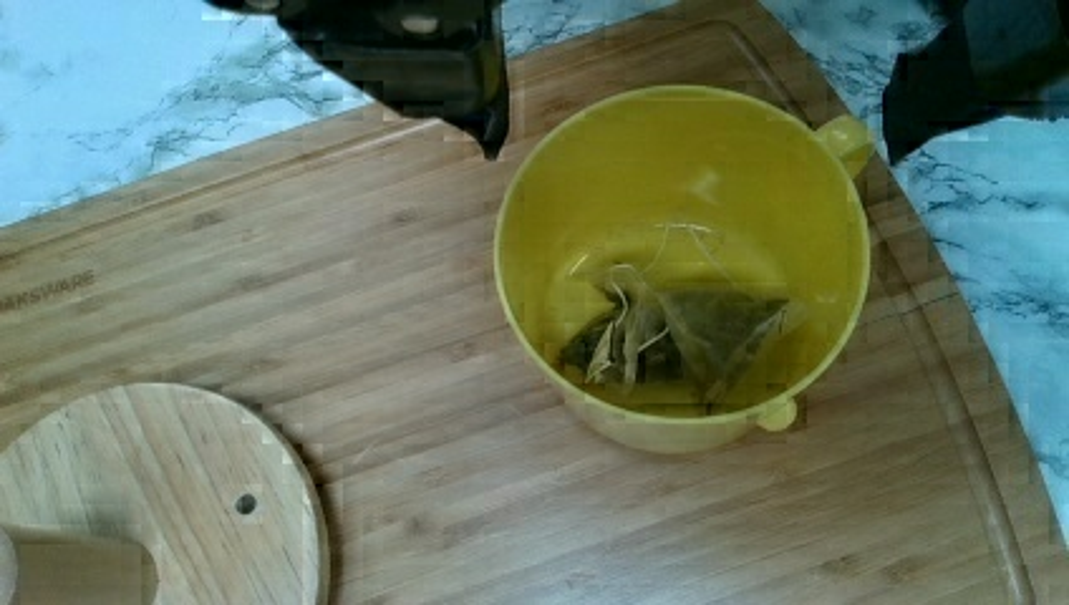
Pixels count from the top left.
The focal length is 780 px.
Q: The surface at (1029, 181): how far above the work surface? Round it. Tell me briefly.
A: Its height is 0 centimetres.
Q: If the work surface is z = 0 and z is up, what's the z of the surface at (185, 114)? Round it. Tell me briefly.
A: Its height is 0 centimetres.
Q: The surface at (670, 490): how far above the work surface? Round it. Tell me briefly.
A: Its height is 2 centimetres.
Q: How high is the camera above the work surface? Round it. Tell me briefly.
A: The camera is at 31 centimetres.
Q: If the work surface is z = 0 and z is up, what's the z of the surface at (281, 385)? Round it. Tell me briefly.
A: It's 2 centimetres up.
